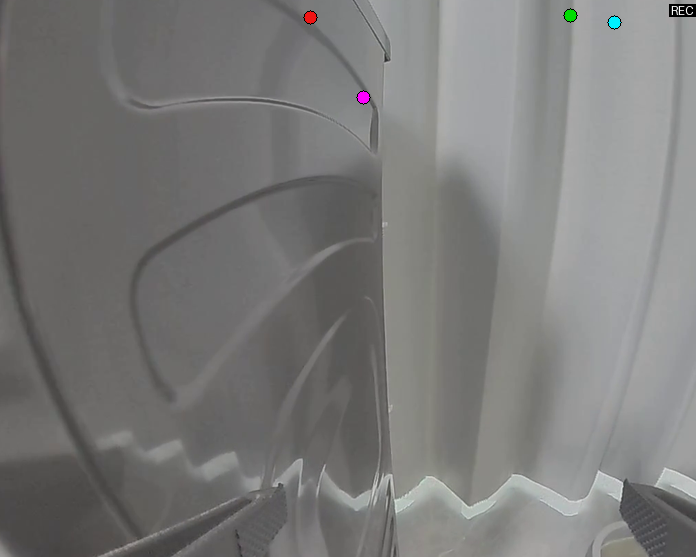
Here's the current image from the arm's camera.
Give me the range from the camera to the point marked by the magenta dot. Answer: Approximately 284 mm.
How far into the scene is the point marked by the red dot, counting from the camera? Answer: Approximately 174 mm.
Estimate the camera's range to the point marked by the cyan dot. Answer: Approximately 390 mm.
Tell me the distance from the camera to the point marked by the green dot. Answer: Approximately 435 mm.
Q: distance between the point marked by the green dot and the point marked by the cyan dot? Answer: Approximately 75 mm.
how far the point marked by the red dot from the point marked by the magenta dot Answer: Approximately 116 mm.
